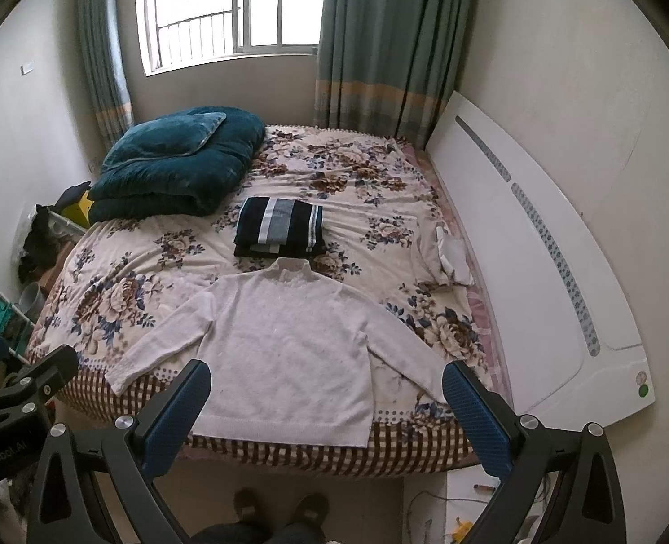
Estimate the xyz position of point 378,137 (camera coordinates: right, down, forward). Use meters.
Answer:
(0.281, -0.849, 1.591)

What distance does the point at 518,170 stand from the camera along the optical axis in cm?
85.1

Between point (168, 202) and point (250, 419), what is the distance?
905 millimetres

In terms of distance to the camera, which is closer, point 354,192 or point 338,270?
point 338,270

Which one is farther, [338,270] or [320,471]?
[338,270]

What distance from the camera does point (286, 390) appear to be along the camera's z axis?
64.0 cm

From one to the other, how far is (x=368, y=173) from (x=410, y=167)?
0.886ft

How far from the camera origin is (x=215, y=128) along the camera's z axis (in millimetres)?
1097

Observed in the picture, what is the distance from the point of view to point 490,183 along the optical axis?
1016 mm

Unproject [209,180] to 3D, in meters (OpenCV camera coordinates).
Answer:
(-0.476, -0.354, 0.948)

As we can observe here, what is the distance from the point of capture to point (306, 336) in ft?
2.442

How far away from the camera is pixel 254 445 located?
1.800ft

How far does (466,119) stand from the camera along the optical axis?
48.87 inches

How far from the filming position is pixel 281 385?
0.648 m

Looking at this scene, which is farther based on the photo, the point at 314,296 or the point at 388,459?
the point at 314,296

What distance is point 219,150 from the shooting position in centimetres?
105.0

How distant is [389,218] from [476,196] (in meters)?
0.442

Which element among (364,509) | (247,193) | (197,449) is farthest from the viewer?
(247,193)

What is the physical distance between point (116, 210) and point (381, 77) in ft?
5.578

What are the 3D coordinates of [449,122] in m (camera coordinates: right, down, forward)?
(0.709, -0.924, 1.419)

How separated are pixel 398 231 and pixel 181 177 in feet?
2.884

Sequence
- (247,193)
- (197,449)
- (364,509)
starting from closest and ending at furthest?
(197,449) < (364,509) < (247,193)

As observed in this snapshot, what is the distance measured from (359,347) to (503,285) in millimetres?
587
